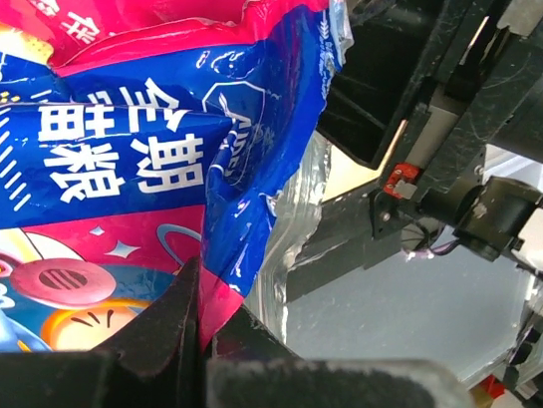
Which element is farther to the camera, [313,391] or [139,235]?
[139,235]

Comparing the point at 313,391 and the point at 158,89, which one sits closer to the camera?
the point at 313,391

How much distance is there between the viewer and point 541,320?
97.8cm

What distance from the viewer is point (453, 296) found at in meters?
0.74

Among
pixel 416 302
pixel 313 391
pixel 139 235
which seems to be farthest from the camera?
pixel 416 302

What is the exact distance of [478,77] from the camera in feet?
0.43

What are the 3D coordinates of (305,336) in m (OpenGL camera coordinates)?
(0.043, -0.174, -0.573)

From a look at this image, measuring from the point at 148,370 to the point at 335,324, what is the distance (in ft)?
1.84

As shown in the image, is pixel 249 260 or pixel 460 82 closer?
pixel 249 260

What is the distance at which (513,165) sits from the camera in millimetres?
661

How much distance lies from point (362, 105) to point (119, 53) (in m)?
0.09

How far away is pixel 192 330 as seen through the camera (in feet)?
0.29

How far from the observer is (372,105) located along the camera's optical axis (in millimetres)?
163

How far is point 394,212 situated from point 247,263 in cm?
48.2

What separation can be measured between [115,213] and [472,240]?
464 mm

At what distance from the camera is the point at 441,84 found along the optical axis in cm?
13.5

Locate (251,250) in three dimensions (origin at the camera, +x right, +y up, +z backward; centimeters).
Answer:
(-0.5, -1.0, -9.5)

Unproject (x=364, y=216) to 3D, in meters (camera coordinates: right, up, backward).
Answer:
(0.112, -0.016, -0.539)

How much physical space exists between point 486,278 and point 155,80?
77.4 centimetres

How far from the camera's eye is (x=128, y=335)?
8.2 centimetres

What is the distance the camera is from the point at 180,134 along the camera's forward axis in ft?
0.45

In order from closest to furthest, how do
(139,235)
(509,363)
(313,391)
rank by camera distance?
(313,391), (139,235), (509,363)

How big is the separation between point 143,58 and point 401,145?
95 millimetres
